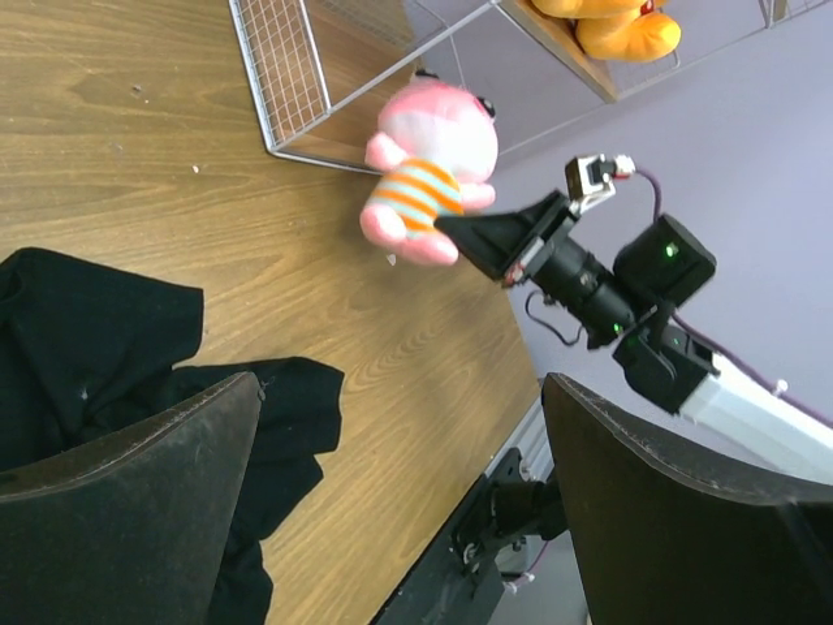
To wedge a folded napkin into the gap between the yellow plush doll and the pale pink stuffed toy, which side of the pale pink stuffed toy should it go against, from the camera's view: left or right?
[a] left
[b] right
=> [b]
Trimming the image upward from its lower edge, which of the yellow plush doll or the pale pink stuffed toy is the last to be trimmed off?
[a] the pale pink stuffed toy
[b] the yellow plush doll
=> [b]
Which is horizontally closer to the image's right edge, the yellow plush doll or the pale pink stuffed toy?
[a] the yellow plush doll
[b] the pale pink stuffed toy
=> [a]
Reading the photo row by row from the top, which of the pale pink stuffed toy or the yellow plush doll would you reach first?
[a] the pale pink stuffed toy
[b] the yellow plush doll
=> [b]
